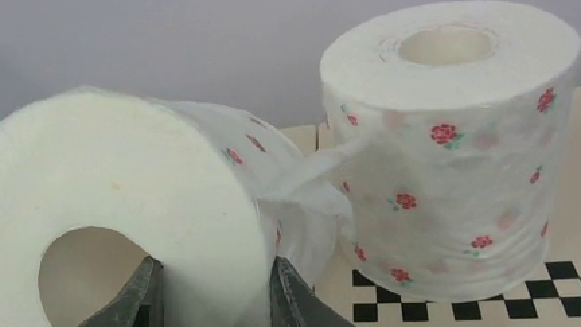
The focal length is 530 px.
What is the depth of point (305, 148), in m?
0.399
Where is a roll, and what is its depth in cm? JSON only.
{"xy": [448, 94], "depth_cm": 20.4}
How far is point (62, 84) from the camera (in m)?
0.557
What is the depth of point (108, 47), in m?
0.510
